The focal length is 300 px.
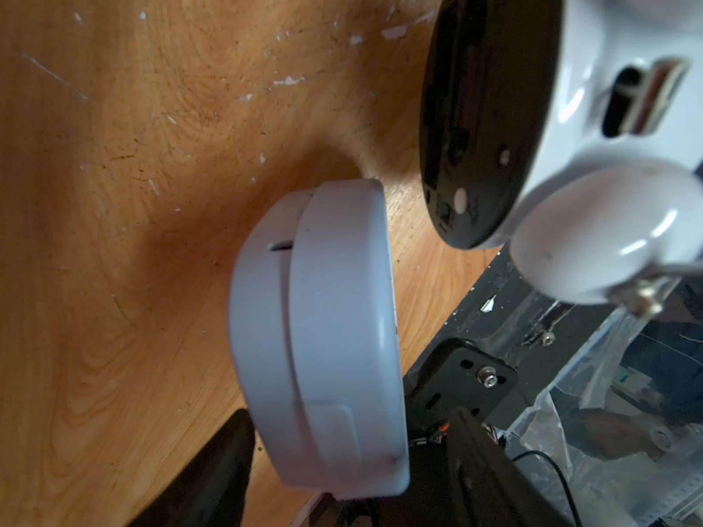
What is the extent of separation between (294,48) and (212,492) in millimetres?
136

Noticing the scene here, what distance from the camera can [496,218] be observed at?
0.076 meters

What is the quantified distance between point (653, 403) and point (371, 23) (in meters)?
0.384

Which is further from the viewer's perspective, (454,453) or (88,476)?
(88,476)

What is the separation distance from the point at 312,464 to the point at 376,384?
3.6 cm

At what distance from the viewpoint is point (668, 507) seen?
40.8cm

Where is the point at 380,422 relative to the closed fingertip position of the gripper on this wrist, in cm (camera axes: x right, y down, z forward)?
(0.9, -0.8, -1.7)

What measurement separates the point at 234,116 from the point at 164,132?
28 mm

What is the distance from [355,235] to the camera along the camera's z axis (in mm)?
80

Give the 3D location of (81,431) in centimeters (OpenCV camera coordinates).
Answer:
(-15.3, 8.9, 16.7)

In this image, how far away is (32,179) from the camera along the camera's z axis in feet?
0.374

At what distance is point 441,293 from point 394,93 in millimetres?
106

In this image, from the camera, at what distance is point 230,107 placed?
11.7 centimetres

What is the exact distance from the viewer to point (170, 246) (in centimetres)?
13.5

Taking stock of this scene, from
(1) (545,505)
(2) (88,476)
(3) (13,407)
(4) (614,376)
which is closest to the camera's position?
(1) (545,505)

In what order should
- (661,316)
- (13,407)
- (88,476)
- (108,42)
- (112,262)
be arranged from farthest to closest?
(661,316), (88,476), (13,407), (112,262), (108,42)

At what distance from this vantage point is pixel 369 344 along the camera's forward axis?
7.3 cm

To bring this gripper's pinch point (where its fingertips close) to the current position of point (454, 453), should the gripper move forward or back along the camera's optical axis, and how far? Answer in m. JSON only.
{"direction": "back", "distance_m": 0.019}

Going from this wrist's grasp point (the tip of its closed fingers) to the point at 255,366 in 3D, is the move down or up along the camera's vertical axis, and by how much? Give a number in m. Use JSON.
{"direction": "up", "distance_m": 0.023}

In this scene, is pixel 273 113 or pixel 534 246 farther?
pixel 273 113

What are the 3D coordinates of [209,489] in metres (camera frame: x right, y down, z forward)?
(-0.031, 0.047, 0.066)

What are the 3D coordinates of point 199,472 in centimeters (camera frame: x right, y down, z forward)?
(-3.4, 4.4, 6.7)

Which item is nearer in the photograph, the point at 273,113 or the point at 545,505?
the point at 545,505

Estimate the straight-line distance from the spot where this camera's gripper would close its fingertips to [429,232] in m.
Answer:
0.099

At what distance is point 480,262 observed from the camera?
0.575 ft

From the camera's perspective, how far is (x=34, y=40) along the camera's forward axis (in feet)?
0.320

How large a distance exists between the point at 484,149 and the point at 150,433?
0.222 meters
